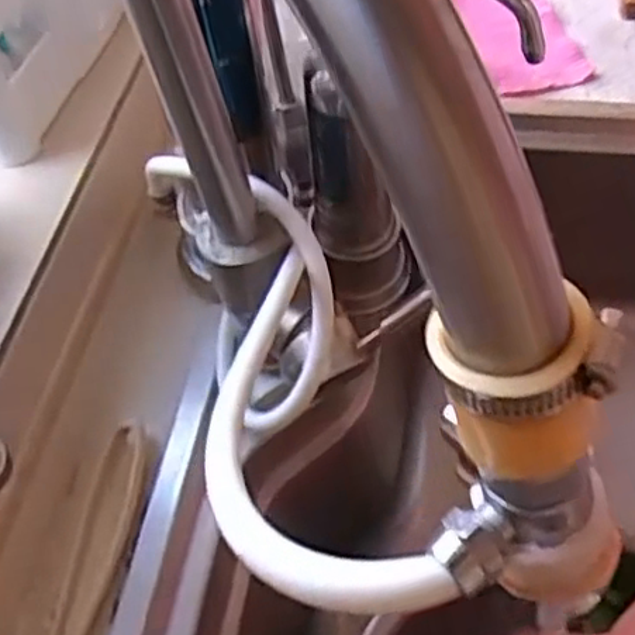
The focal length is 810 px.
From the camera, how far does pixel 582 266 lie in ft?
2.204

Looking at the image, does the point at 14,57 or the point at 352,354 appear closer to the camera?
the point at 352,354

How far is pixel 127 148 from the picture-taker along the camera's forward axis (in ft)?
1.678

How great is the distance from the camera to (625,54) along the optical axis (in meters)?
0.595

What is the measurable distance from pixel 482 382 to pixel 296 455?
15.22 inches

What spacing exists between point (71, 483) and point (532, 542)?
1.135 ft

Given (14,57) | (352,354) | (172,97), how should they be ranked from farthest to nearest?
1. (14,57)
2. (352,354)
3. (172,97)

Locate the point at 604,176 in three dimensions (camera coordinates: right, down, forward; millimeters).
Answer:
(228, -111, 614)

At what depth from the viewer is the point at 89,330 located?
0.506m

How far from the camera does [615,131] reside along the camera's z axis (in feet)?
1.848

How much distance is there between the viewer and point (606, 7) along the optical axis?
2.073ft

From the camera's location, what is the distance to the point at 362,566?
18.5 cm

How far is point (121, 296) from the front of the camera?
51.7 cm

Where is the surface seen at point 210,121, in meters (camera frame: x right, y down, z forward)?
(-0.046, -0.087, 0.358)

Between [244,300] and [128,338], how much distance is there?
4.34 inches

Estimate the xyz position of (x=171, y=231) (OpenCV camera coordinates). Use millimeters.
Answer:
(-91, -57, 532)

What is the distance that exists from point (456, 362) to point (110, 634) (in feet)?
1.184

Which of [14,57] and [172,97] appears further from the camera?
[14,57]

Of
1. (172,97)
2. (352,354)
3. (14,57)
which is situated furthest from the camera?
(14,57)

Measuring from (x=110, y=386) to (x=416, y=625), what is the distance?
0.791ft

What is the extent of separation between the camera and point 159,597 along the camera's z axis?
0.471 metres

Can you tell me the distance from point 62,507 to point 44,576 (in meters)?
0.033
